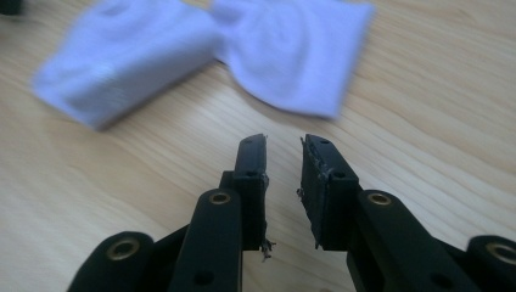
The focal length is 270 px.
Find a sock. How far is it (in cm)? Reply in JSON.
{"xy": [289, 48], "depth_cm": 15.0}
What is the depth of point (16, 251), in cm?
12.2
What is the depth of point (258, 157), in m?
0.084
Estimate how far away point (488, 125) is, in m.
0.157
